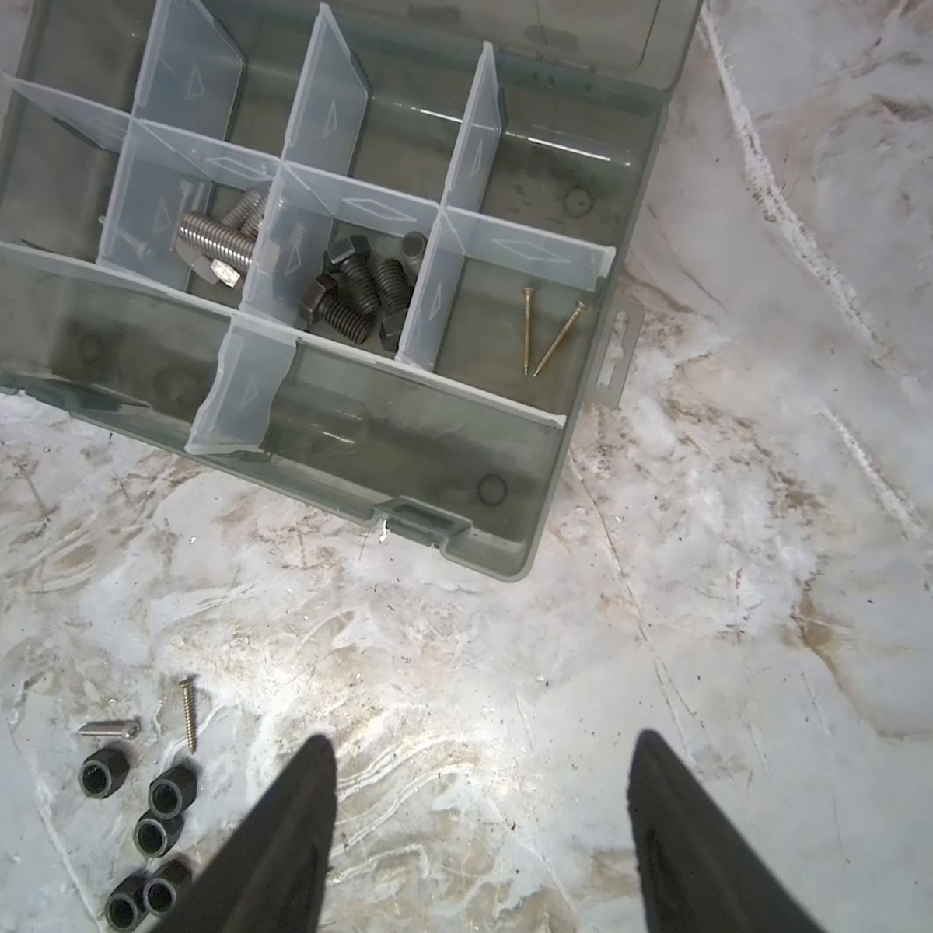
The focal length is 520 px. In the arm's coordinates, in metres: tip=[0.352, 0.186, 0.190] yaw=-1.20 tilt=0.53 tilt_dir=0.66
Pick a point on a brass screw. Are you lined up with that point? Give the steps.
Brass screw: at (559, 335)
Going straight down, the gripper lands at: (533, 583)
Error right in the picture ≈ 0.015 m
Error up in the picture ≈ 0.115 m
Picture right, in the arm's axes = (cos(yaw), sin(yaw)) = (cos(-1.20), sin(-1.20)) = (0.362, -0.932)
Picture up, in the arm's axes = (-sin(yaw), cos(yaw)) = (0.932, 0.362)
Move = error right · picture right + error up · picture up = 0.015 · (0.362, -0.932) + 0.115 · (0.932, 0.362) = (0.113, 0.028) m
Goal = tip + move = (0.352, 0.186) + (0.113, 0.028) = (0.465, 0.214) m
Length of the move = √(0.113² + 0.028²) = 0.116 m
Lined up (within 0.02 m)? 0.116 ≥ 0.02, so no
